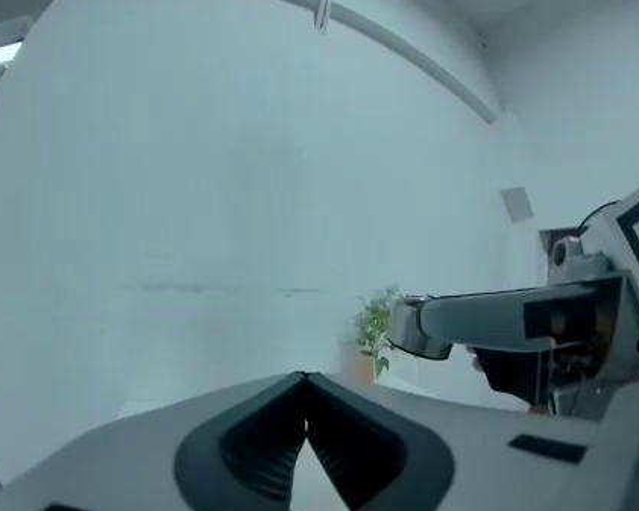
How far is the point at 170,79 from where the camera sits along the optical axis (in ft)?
1.456

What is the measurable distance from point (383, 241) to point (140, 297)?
0.675 m

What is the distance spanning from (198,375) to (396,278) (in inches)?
24.99

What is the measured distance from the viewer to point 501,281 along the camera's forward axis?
3.651 feet

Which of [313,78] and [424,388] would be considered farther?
[424,388]

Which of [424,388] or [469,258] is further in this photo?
[469,258]

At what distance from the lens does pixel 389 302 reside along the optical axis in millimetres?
500

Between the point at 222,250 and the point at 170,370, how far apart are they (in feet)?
1.010

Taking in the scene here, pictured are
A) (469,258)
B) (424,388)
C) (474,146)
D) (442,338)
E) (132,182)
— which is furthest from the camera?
(474,146)

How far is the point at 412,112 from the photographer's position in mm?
834

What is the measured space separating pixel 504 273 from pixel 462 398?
2.356 feet

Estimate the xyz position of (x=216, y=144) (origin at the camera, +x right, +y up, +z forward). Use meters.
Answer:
(-0.248, 0.275, 0.498)

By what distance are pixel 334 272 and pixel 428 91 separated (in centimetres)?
99.9

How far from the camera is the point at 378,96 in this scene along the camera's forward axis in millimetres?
753

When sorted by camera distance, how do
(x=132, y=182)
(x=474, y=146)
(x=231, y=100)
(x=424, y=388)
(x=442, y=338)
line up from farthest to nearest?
(x=474, y=146) > (x=424, y=388) > (x=231, y=100) > (x=132, y=182) > (x=442, y=338)

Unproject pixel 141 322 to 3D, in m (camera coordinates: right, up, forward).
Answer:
(-0.388, -0.146, 0.407)

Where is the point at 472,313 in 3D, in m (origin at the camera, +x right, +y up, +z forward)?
(0.088, -0.032, 0.118)

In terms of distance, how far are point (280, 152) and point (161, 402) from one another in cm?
69.5

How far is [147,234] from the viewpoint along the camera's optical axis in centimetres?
42.4

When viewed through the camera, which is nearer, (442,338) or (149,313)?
(442,338)

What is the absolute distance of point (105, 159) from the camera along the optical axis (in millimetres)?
379

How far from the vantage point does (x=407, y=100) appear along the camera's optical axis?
831 millimetres

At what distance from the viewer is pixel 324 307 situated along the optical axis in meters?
0.605
